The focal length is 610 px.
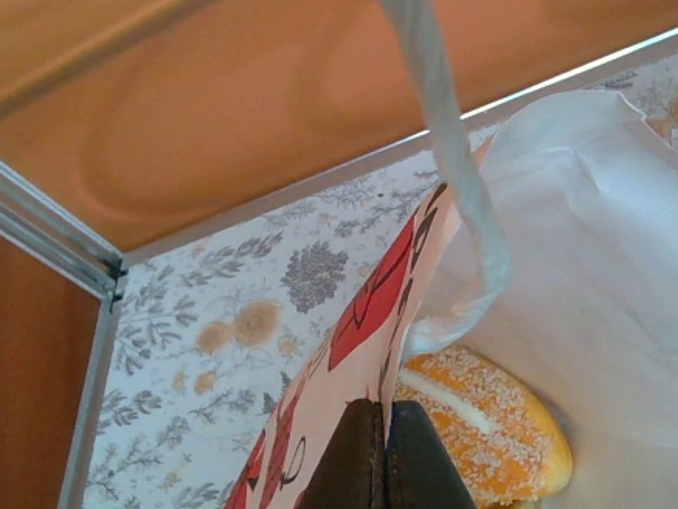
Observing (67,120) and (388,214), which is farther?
(67,120)

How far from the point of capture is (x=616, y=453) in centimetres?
27.0

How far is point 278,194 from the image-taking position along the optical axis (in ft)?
1.84

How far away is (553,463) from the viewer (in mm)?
260

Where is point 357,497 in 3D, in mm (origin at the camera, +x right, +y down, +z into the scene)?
(2, 26, 66)

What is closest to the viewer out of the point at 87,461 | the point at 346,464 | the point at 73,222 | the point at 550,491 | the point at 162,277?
the point at 346,464

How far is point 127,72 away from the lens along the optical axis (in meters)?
0.48

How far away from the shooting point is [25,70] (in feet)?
1.55

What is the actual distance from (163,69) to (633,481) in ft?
1.39

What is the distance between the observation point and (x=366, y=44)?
469 millimetres

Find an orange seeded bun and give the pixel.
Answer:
(495, 424)

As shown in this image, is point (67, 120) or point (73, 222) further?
point (73, 222)

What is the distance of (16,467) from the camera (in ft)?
1.67

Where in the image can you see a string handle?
[418,36]

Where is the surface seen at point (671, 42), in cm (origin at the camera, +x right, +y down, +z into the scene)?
(25.4, -16.2, 43.8)

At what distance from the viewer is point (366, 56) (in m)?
0.48

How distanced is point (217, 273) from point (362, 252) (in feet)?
0.46

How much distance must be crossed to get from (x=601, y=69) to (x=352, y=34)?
19.7 cm

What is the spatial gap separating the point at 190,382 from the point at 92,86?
9.76 inches
